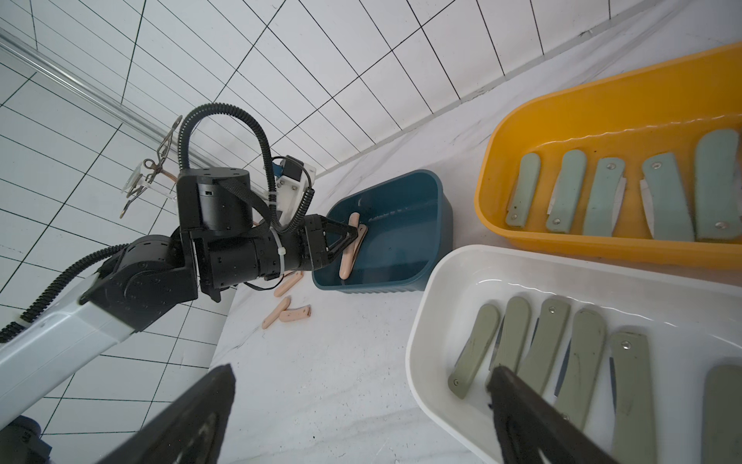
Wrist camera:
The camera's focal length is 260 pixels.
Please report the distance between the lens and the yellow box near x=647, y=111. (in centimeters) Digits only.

25.6

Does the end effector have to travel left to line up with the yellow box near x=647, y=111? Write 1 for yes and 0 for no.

0

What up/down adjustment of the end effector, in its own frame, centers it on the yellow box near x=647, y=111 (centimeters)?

up 7.3

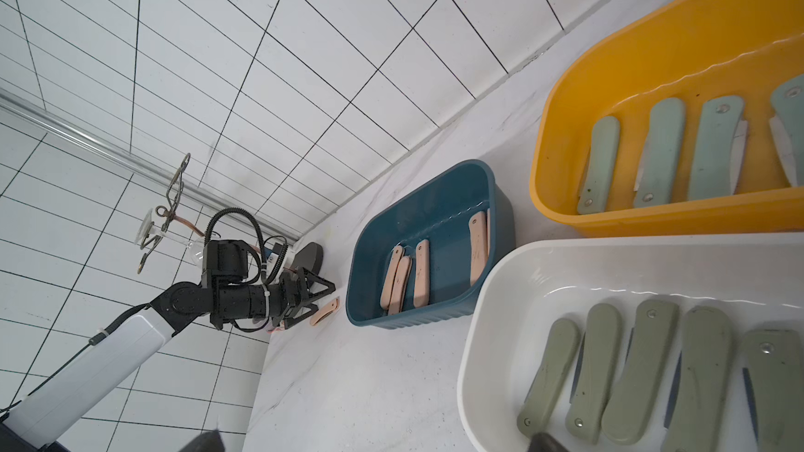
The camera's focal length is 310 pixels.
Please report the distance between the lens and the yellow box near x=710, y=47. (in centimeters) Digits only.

23.9

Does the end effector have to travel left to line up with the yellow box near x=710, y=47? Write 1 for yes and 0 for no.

0

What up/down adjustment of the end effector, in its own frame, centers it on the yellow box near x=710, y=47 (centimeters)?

up 12.7

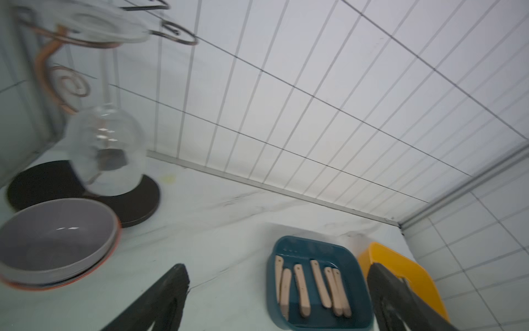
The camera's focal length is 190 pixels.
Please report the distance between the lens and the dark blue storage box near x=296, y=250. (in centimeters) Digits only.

47.8

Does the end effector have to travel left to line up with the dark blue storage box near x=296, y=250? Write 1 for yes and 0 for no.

0

